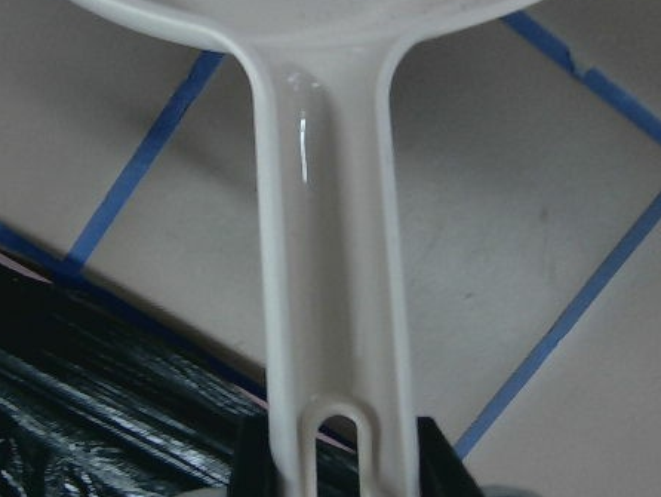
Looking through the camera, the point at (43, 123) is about 0.330 m away.
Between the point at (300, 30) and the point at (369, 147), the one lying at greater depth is the point at (300, 30).
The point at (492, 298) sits 0.380 m from the camera.
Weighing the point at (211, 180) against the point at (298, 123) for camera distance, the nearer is the point at (298, 123).
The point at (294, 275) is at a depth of 0.145 m.
